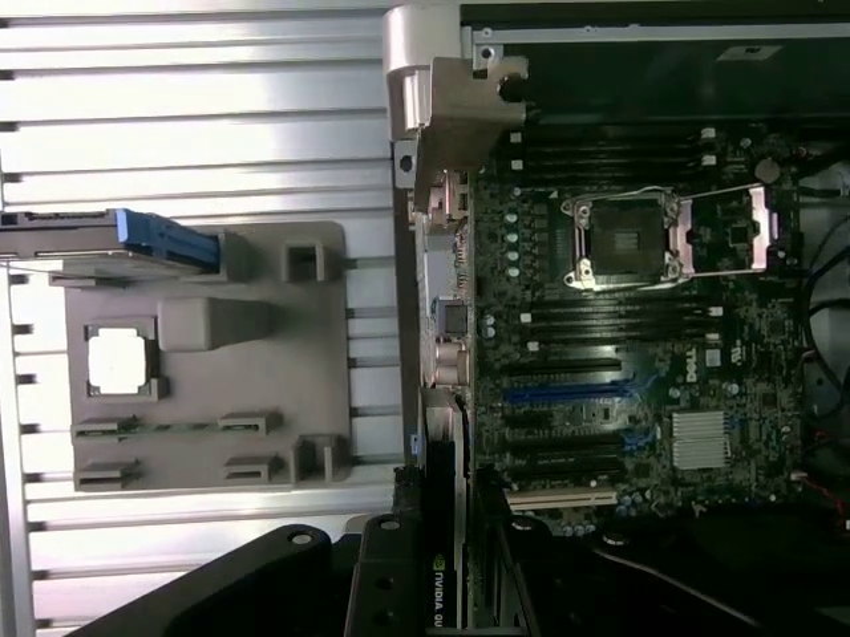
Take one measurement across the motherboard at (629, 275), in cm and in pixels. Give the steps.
Physical size ≈ 30.2 cm
Opposite edges: (628, 129), (631, 515)
Size in pixels = √((631 − 628)² + (515 − 129)²) = 386 px
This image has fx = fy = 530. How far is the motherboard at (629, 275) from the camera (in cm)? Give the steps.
Depth = focal length × physical size / size in pixels = 530 × 30.2 / 386 = 41.5 cm
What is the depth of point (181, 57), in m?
0.414
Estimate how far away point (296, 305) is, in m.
0.418
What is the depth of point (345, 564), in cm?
10.1
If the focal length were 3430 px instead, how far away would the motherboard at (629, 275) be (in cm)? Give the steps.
Depth = focal length × physical size / size in pixels = 3430 × 30.2 / 386 = 268.4 cm
